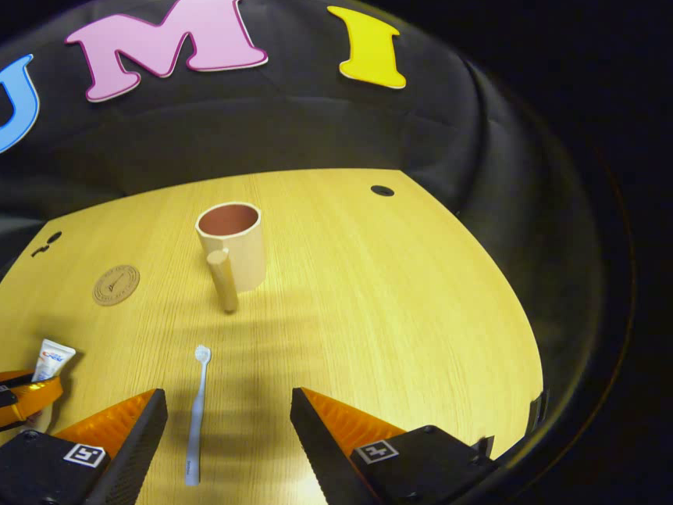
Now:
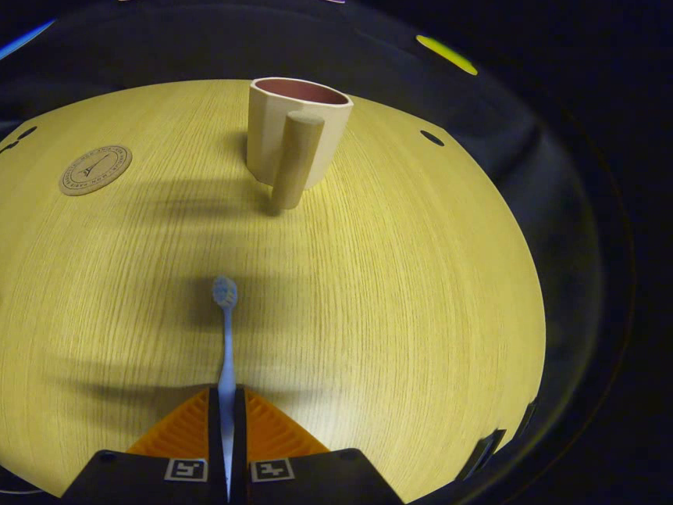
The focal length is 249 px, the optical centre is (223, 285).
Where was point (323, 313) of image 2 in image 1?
[264, 373]
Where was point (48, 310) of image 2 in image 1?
[94, 380]
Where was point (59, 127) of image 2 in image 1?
[81, 240]
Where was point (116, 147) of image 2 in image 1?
[128, 267]
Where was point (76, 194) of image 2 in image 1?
[106, 305]
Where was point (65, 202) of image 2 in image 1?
[99, 310]
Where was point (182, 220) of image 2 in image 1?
[174, 322]
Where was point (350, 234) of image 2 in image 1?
[286, 316]
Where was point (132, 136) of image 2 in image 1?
[138, 256]
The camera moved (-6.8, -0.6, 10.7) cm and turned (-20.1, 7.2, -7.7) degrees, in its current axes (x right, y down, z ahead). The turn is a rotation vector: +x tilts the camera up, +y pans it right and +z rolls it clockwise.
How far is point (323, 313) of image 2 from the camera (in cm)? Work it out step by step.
In image 1: (264, 373)
Lens distortion: too large to triangulate
Depth ≈ 16.4 cm
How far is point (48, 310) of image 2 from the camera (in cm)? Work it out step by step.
In image 1: (94, 380)
Lens distortion: too large to triangulate
Depth ≈ 17.0 cm
